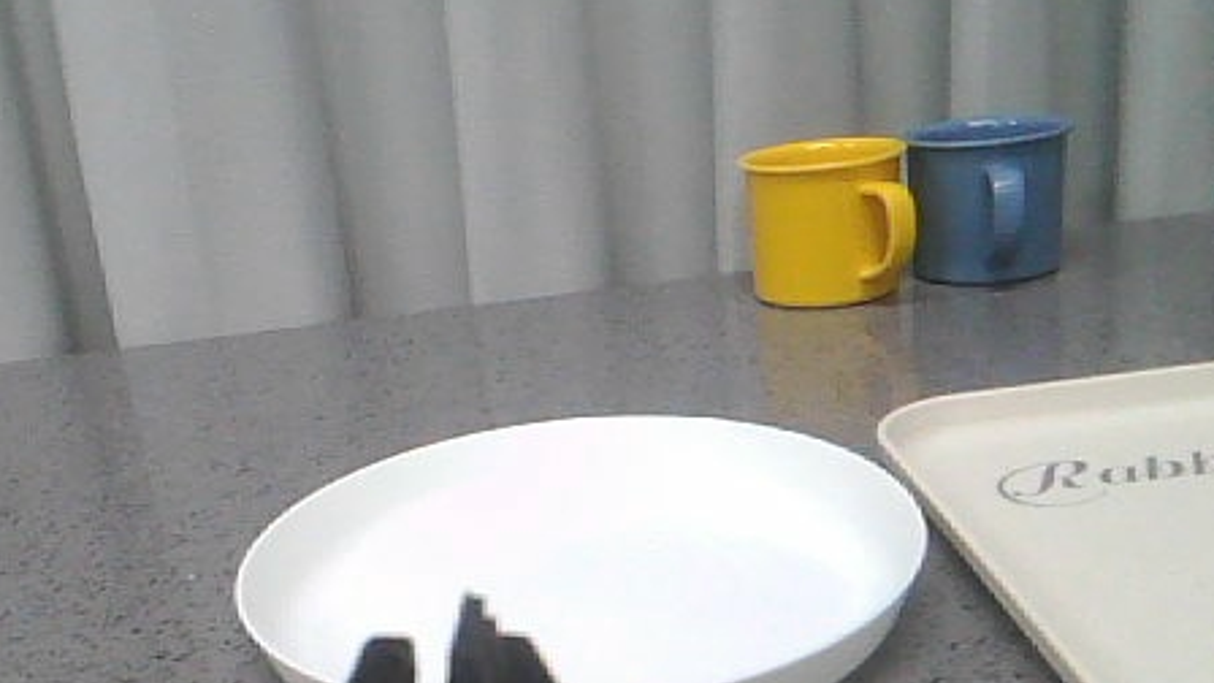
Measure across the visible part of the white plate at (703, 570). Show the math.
Actual size ≈ 17.3 cm
Edges: (237, 586), (906, 586)
Apparent size = 906 - 237 = 669 px
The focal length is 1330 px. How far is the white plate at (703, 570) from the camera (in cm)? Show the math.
Depth = focal length * actual size / apparent size = 1330 * 17.3 / 669 = 34.4 cm
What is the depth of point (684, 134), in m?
0.697
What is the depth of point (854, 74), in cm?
68.8
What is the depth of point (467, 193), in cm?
69.8
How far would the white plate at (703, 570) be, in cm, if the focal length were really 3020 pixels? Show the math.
Depth = focal length * actual size / apparent size = 3020 * 17.3 / 669 = 78.1 cm
